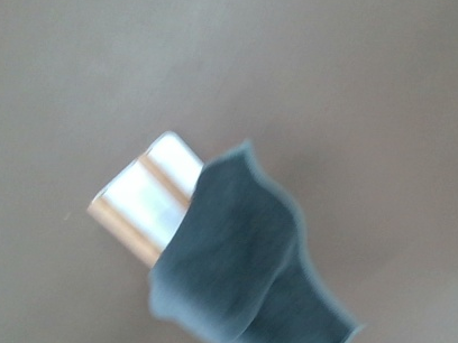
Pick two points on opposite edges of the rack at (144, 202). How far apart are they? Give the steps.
Real span ≈ 11.5 cm
Edges: (117, 238), (193, 154)
Apparent span = √((193 − 117)² + (238 − 154)²) = 113 px
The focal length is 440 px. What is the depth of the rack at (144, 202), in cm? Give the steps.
Depth = focal length × real span ÷ apparent span = 440 × 11.5 ÷ 113 = 44.8 cm
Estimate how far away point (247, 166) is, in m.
0.393
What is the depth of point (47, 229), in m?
0.428
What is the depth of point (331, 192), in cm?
48.7
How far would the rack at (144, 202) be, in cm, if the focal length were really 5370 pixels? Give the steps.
Depth = focal length × real span ÷ apparent span = 5370 × 11.5 ÷ 113 = 546.5 cm
